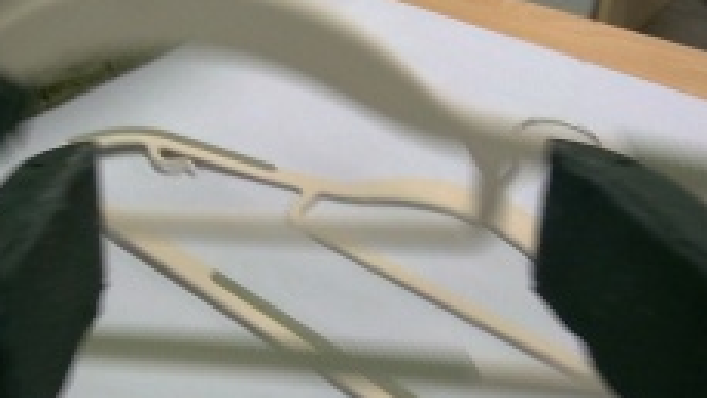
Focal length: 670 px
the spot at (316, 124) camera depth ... 38.6 cm
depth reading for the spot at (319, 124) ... 38.7 cm
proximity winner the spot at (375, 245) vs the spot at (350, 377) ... the spot at (350, 377)
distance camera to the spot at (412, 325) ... 28.2 cm
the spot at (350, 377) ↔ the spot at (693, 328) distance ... 19.4 cm
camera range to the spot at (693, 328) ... 7.7 cm
